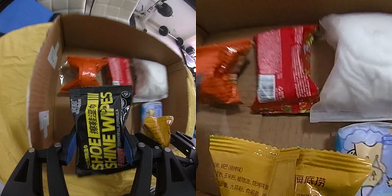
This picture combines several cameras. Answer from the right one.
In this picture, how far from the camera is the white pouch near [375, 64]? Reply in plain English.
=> About 158 mm.
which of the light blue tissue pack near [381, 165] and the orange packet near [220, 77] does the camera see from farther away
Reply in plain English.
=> The orange packet is the farther one.
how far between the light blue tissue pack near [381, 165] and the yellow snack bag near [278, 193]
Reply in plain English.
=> Estimated: 126 mm.
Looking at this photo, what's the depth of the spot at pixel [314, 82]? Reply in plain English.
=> 215 mm or so.
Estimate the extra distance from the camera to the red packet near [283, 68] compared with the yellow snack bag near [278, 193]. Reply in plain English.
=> Approximately 138 mm.
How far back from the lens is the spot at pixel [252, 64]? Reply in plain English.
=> 251 mm, roughly.
